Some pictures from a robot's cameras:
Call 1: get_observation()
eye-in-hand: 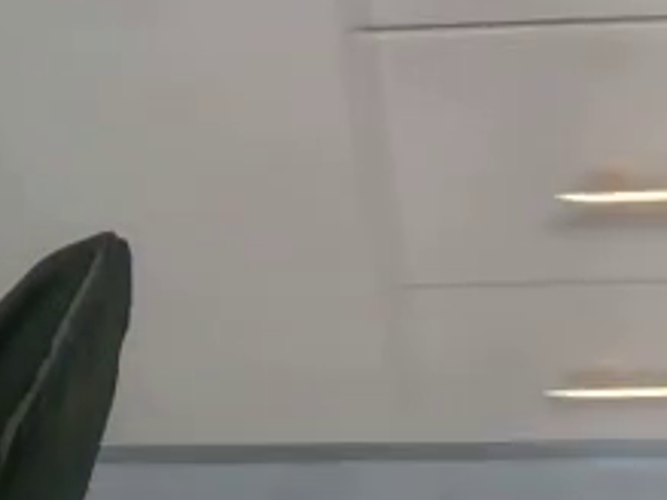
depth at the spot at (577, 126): 25.1 inches
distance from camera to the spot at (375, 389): 33.8 inches
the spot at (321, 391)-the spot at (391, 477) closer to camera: the spot at (321, 391)
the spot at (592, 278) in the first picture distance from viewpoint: 29.3 inches
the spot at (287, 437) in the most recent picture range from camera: 36.0 inches
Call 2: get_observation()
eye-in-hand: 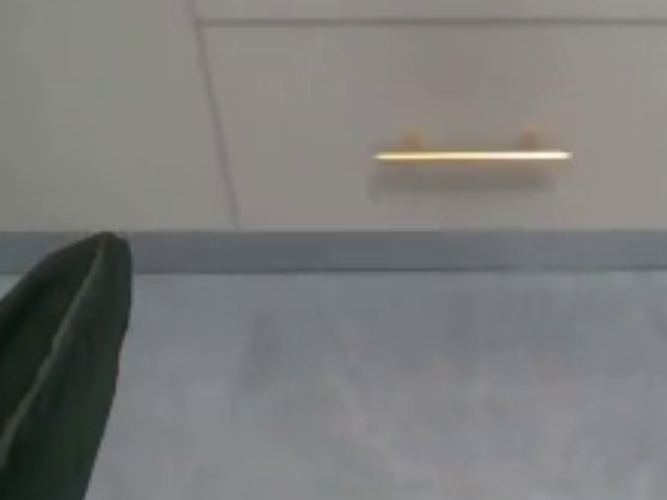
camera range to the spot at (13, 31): 30.6 inches
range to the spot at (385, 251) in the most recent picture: 38.1 inches
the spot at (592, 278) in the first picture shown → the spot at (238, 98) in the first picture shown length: 11.8 inches
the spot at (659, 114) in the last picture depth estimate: 31.7 inches
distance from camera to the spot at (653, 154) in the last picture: 33.1 inches
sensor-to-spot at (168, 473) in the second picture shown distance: 32.3 inches
